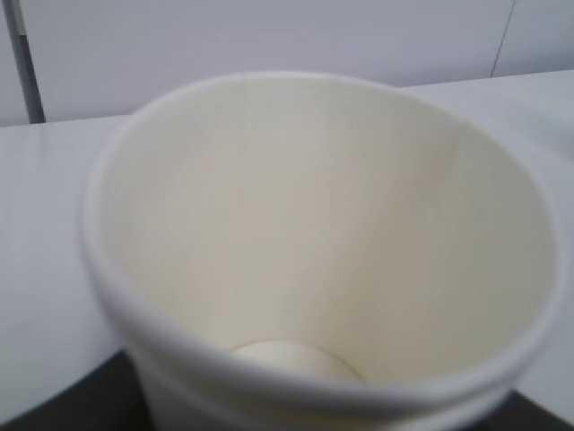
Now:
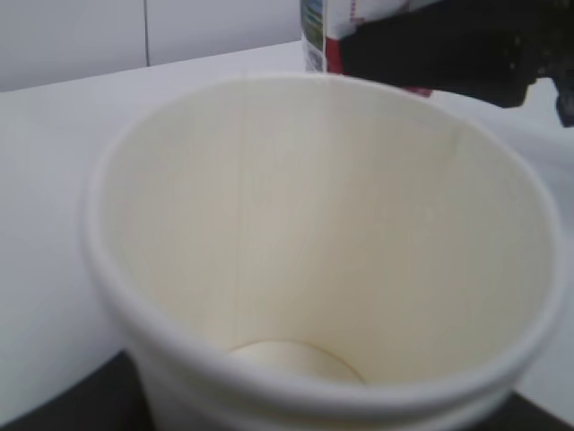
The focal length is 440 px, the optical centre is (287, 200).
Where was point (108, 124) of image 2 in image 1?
[505, 131]
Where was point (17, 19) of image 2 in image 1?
[418, 32]
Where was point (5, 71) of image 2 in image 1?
[394, 76]
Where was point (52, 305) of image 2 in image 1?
out of view
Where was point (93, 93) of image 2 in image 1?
[470, 102]
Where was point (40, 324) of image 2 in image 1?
out of view
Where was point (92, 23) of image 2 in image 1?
[465, 38]
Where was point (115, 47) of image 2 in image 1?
[473, 60]
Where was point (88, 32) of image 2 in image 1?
[460, 46]
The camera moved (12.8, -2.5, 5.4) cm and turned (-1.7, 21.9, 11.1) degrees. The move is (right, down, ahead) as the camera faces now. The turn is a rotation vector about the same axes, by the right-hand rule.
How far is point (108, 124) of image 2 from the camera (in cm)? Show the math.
Same point in image 1: (505, 131)
Lens distortion: small
With the camera's turn undone = (505, 131) rotated by (1.7, -21.9, -11.1) degrees = (306, 103)
Parallax in x = 306 − 108 = 198 px
Pixels from centre = 306 − 287 = 19 px
Depth = (focal length × move right − pixels from centre × move ahead) ÷ parallax = (440 × 12.8 − 19 × 5.4) ÷ 198 = (5632 − 102.6) ÷ 198 = 5529.4 ÷ 198 = 27.9 cm
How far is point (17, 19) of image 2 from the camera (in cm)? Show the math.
Same point in image 1: (418, 32)
Lens distortion: small
With the camera's turn undone = (418, 32) rotated by (1.7, -21.9, -11.1) degrees = (212, 15)
Parallax in x = 212 − 17 = 195 px
Pixels from centre = 212 − 287 = -75 px
Depth = (focal length × move right − pixels from centre × move ahead) ÷ parallax = (440 × 12.8 − (-75) × 5.4) ÷ 195 = (5632 − (-405)) ÷ 195 = 6037 ÷ 195 = 31.0 cm
